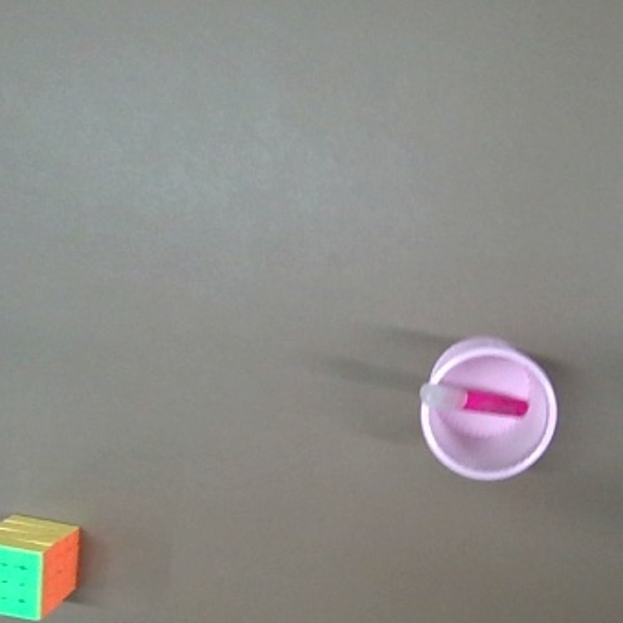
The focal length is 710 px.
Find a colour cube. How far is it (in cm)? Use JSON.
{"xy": [24, 567], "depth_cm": 55.2}
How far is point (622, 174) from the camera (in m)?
0.532
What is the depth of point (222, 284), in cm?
56.1
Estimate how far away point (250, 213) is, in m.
0.549
